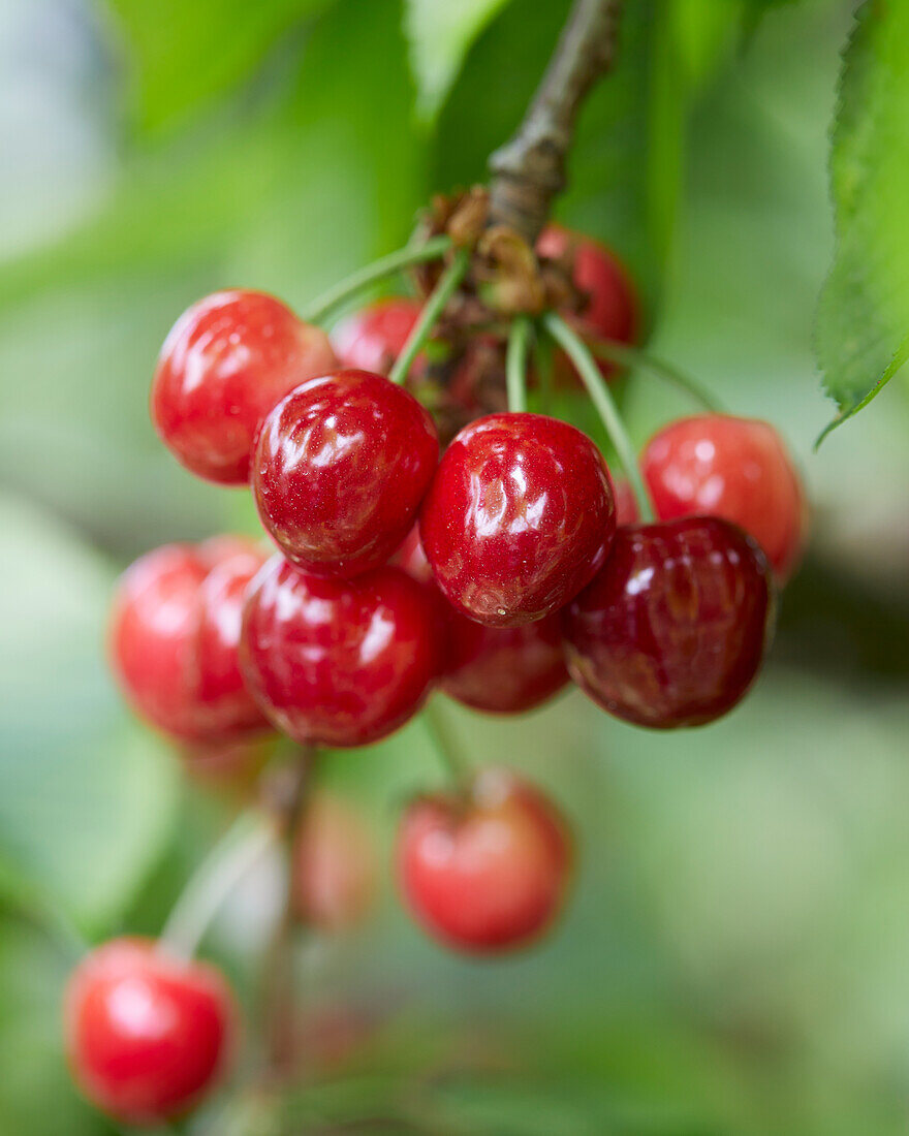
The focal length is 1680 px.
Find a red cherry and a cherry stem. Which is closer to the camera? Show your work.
Red cherry: at (519, 518), depth ≈ 17.9 cm
Cherry stem: at (602, 407), depth ≈ 20.4 cm
Depths: 17.9 < 20.4
Closer to the camera: red cherry
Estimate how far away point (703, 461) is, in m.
0.22
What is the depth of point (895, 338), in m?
0.17
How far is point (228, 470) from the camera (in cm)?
20.4
